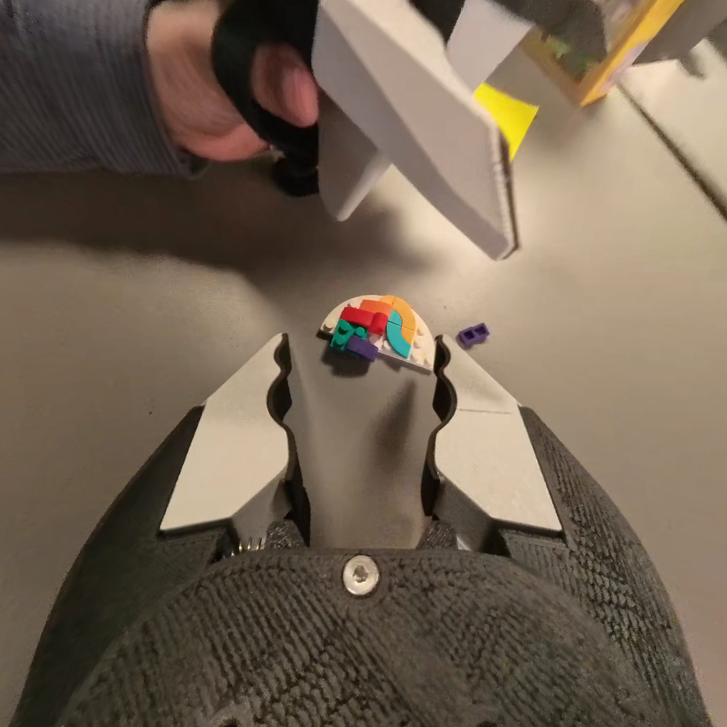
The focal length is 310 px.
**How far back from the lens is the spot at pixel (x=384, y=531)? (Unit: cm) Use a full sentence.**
The spot at pixel (x=384, y=531) appears at a camera distance of 13.9 centimetres.

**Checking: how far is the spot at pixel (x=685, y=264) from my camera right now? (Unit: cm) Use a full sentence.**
In camera coordinates, the spot at pixel (x=685, y=264) has a depth of 22.5 centimetres.

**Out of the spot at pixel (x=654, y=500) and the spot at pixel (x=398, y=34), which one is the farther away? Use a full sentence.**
Looking at the spot at pixel (x=654, y=500) and the spot at pixel (x=398, y=34), the one further back is the spot at pixel (x=654, y=500).

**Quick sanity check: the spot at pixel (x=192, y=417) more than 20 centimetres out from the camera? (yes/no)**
no

